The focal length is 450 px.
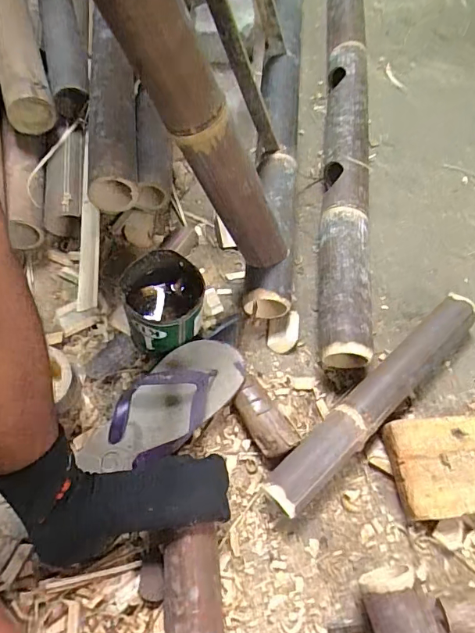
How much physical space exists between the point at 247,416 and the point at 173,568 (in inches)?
7.36

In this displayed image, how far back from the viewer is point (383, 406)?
56.1 centimetres

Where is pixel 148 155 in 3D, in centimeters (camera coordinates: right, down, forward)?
(-12.9, -23.2, 64.6)

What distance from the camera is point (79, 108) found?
0.716 metres

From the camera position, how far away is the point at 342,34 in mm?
785

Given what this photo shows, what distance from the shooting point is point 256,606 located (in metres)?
0.510

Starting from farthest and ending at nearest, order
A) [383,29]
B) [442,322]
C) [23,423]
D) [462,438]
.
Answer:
[383,29] > [442,322] > [462,438] > [23,423]

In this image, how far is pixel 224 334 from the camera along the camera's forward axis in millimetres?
637

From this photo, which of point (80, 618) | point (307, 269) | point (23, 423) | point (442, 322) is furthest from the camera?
point (307, 269)

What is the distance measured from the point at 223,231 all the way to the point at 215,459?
0.360 metres

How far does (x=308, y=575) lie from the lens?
52.3 centimetres

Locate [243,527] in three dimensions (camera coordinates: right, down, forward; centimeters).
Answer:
(0.7, 25.5, 54.2)

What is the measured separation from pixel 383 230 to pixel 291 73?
312 millimetres

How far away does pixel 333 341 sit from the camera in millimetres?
579

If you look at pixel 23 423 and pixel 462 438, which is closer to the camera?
pixel 23 423

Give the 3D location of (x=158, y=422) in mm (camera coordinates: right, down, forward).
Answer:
(-100, 135, 574)

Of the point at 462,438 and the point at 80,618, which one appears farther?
the point at 462,438

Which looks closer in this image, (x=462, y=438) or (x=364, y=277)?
(x=462, y=438)

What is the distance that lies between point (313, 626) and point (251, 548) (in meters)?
0.104

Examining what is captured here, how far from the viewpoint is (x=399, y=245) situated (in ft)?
2.347

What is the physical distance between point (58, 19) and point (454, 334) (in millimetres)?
829

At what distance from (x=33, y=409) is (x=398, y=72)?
882 mm

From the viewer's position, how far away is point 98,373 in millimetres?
616
